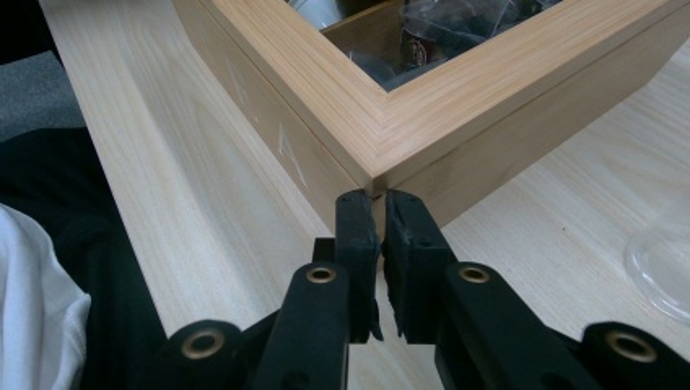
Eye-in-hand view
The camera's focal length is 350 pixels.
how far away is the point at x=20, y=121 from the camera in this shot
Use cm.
107.6 centimetres
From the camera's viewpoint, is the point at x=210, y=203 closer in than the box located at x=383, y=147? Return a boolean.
false
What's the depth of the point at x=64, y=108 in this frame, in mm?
1102 millimetres
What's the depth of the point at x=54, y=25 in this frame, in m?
0.288 metres
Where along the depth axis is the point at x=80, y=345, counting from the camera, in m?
0.185 metres
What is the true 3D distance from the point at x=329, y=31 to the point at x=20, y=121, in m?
1.361 metres
